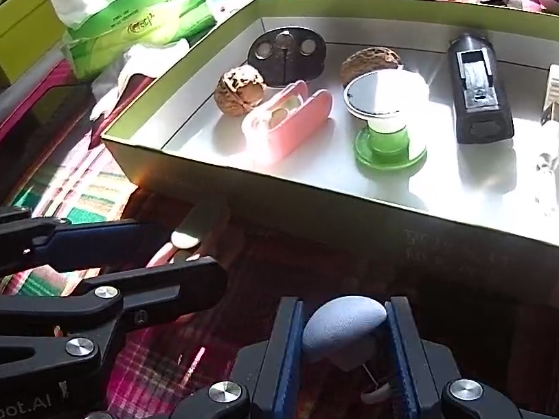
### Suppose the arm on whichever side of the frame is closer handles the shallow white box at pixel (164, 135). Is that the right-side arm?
no

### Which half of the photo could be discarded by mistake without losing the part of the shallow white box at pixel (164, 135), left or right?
right

